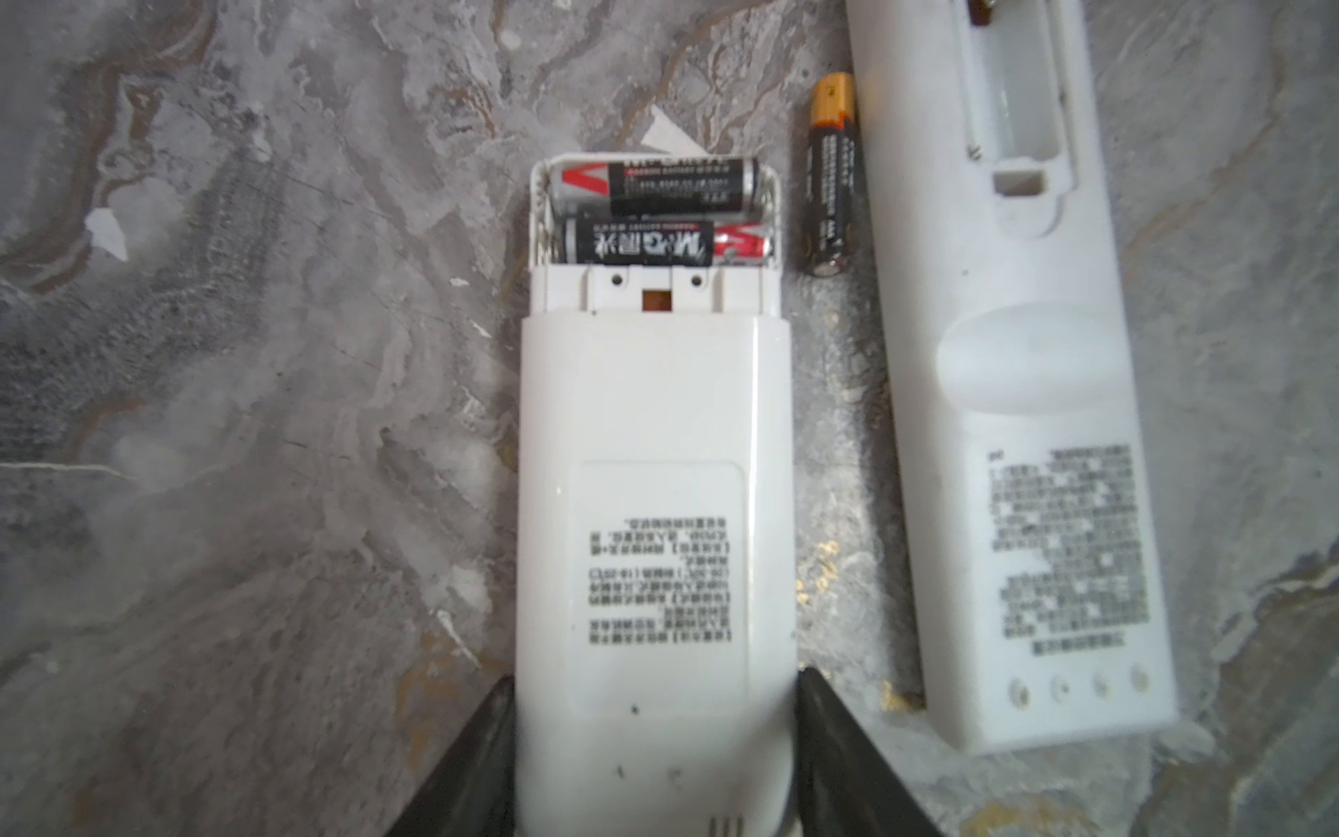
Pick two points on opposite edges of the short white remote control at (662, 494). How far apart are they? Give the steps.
Physical size ≈ 5.2 cm
Edges: (519, 494), (793, 494)
Size in the image = 793 − 519 = 274 px
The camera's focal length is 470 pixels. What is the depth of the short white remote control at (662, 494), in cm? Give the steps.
Depth = focal length × physical size ÷ size in the image = 470 × 5.2 ÷ 274 = 8.9 cm
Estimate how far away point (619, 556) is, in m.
0.09
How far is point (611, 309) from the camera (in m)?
0.09
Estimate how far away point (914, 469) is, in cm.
10.2
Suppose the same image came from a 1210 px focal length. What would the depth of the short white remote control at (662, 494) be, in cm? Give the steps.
Depth = focal length × physical size ÷ size in the image = 1210 × 5.2 ÷ 274 = 23.0 cm
